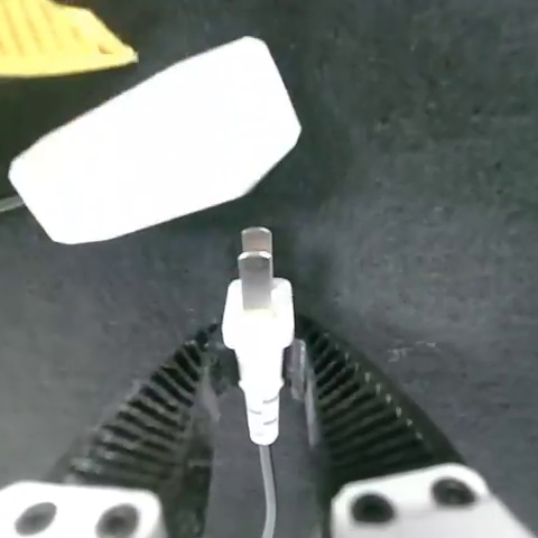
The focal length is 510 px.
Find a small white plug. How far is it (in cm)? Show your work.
Location: (257, 330)
Opposite edges: (222, 331), (291, 340)
Size in pixels = sqrt((291 - 222)**2 + (340 - 331)**2) = 70 px
Physical size ~ 1.6 cm
Depth = focal length * physical size / size in pixels = 510 * 1.6 / 70 = 11.7 cm
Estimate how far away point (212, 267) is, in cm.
13.1
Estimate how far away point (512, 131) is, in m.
0.105
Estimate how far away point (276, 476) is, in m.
0.166
